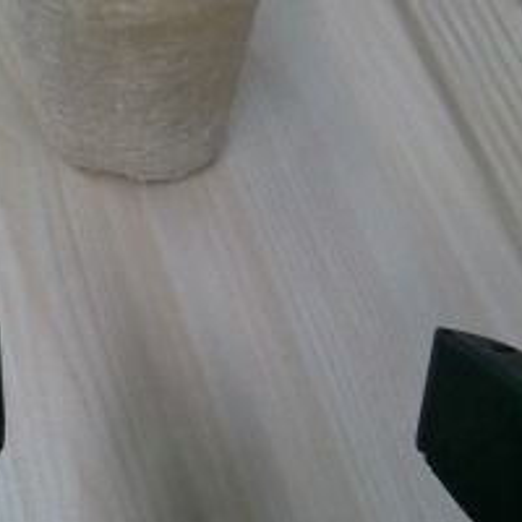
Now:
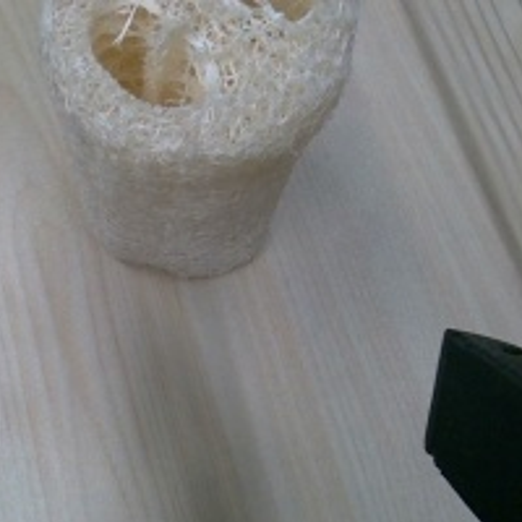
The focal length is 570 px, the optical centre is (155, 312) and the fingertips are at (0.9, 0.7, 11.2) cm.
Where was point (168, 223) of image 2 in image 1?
[118, 100]
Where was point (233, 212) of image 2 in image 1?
[185, 87]
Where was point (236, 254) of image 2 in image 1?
[193, 152]
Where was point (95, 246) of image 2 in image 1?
[50, 154]
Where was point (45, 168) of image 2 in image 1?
[0, 83]
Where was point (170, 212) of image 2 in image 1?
[119, 82]
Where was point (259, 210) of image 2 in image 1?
[214, 97]
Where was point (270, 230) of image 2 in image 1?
[227, 130]
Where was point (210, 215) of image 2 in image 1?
[160, 87]
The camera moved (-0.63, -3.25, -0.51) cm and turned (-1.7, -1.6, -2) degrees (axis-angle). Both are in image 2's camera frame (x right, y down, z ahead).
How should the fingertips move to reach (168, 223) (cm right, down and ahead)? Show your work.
Same point in image 1: (118, 100)
Lens distortion: small
With the camera's turn undone = (118, 100) rotated by (1.7, 1.6, 2) degrees = (141, 80)
Shift in y = 80 - 223 = -143 px
Pixels from centre = 80 - 312 = -232 px
Depth = (focal length * move down - pixels from centre * move ahead) / shift = (570 * (-3.25) - (-232) * (-0.51)) / (-143) = (-1852.5 - 118.32) / (-143) = -1970.82 / (-143) = 13.8 cm
Right of the camera = (x - centre x) * depth / focal length = (168 - 155) * 13.8 / 570 = 0.3 cm
Down from the camera = (y - centre y) * depth / focal length = (223 - 312) * 13.8 / 570 = -2.2 cm
From the fingertips = (right, down, depth) - fingertips = (0.3, -2.2, 13.8) - (0.9, 0.7, 11.2) = (-0.6, -2.9, 2.6) cm
Between the fingers? no
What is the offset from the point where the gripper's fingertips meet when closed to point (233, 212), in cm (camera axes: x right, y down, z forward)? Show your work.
Same point in image 1: (185, 87)
Lens distortion: small
With the camera's turn undone = (185, 87) rotated by (1.7, 1.6, 2) degrees = (210, 68)
Shift in y = 68 - 212 = -144 px
Pixels from centre = 68 - 312 = -244 px
Depth = (focal length * move down - pixels from centre * move ahead) / shift = (570 * (-3.25) - (-244) * (-0.51)) / (-144) = (-1852.5 - 124.44) / (-144) = -1976.94 / (-144) = 13.7 cm
Right of the camera = (x - centre x) * depth / focal length = (233 - 155) * 13.7 / 570 = 1.9 cm
Down from the camera = (y - centre y) * depth / focal length = (212 - 312) * 13.7 / 570 = -2.4 cm
From the fingertips = (right, down, depth) - fingertips = (1.9, -2.4, 13.7) - (0.9, 0.7, 11.2) = (1.0, -3.1, 2.5) cm
Between the fingers? no
